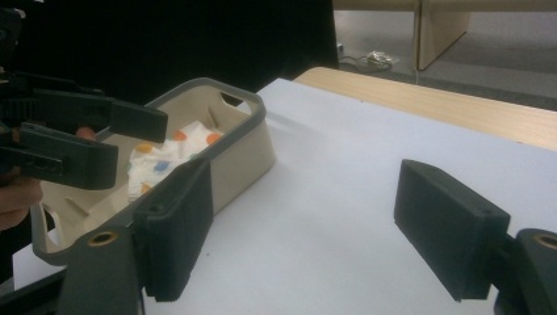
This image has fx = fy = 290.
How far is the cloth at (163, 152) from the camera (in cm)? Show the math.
Physical size: about 13.4 cm
Endpoints: (129, 178), (201, 125)
Size in pixels = sqrt((201 - 129)^2 + (178 - 125)^2) = 89 px
Distance = focal length * physical size / size in pixels = 290 * 13.4 / 89 = 43.7 cm
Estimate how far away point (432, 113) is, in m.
0.403
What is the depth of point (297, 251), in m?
0.277
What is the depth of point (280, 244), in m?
0.287
